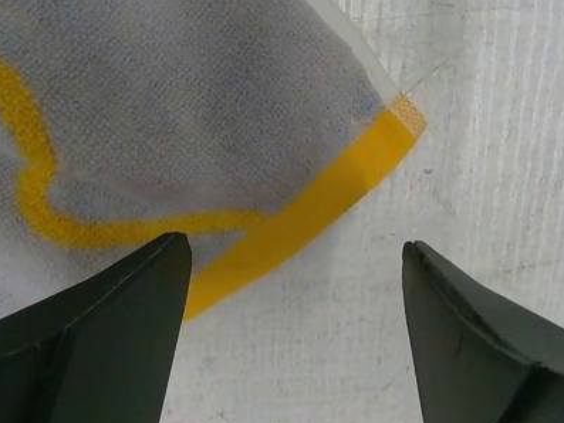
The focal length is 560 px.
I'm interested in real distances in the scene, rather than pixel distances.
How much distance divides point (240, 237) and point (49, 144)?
0.061 m

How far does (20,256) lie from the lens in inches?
6.54

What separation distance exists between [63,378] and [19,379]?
1.2 centimetres

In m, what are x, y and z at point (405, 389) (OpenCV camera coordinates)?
(0.048, 0.068, 0.214)

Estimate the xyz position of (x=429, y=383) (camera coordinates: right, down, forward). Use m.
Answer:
(0.031, 0.036, 0.116)

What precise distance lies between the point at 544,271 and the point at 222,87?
0.443ft

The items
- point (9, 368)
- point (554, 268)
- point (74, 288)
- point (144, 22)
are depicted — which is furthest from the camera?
point (554, 268)

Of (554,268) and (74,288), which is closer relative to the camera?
(74,288)

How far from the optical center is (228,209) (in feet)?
0.560

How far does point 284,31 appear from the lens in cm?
15.1

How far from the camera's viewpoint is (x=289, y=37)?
0.152 metres

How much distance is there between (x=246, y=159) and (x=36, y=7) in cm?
6.7

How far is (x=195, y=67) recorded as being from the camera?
0.151 m

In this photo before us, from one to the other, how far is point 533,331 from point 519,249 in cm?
11.9

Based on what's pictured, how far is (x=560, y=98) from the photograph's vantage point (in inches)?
6.78

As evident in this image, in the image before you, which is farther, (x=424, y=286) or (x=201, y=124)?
(x=201, y=124)

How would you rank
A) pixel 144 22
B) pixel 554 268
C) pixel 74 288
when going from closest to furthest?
1. pixel 74 288
2. pixel 144 22
3. pixel 554 268

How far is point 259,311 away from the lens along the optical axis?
188mm

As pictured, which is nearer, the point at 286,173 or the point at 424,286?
the point at 424,286

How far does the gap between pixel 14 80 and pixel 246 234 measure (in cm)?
7.7

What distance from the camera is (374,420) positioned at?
0.717 ft

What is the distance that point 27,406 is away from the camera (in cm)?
7.2

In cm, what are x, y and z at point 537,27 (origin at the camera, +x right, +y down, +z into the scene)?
(7.7, -5.5, 16.1)
